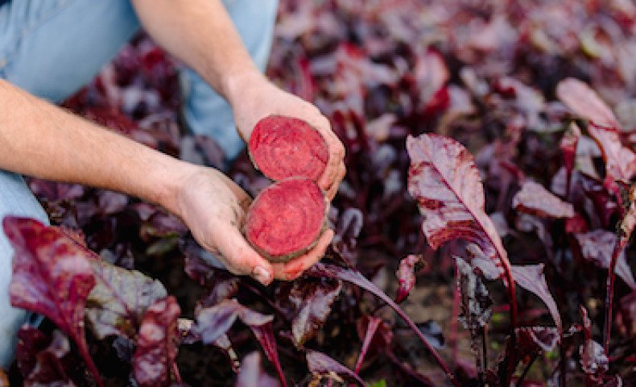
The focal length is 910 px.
**What is the maximum extent of the purple beet leaf near 453,200? Roughly is fine. Answer in a sentence.**
It's 10 inches long.

**How wide does the beetroot slice near 287,218 measure? Roughly is fine. Tell me briefly.**
Probably around 3 inches.

**Check whether the beet leaf near 119,300 measures more than 6.5 inches from side to side. True or false?**
false

**how far away is the leaf stem near 611,289 from the beet leaf near 119,300
Roughly is fine. Tell me briefly.**
19 inches

**What's the depth to the leaf stem near 611,289? Roughly is fine. Tell me briefly.**
Depth: 37 inches.

**How far is the purple beet leaf near 453,200 located from the beetroot slice near 287,218? Roughly is fine. Tell me briefly.**
About 7 inches.

